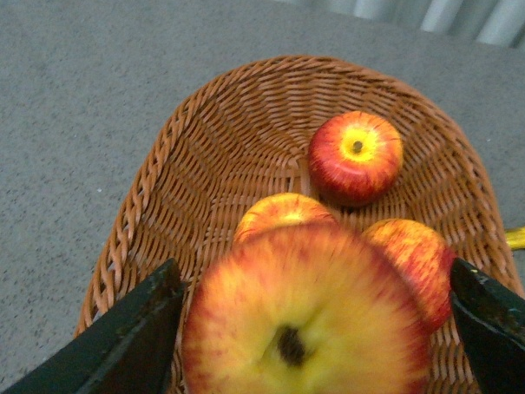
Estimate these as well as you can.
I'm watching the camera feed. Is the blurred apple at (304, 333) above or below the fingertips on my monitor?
below
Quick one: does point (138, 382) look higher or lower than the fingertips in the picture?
lower
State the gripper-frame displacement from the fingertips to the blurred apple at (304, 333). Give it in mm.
3 mm to the left, 1 mm down, 24 mm back
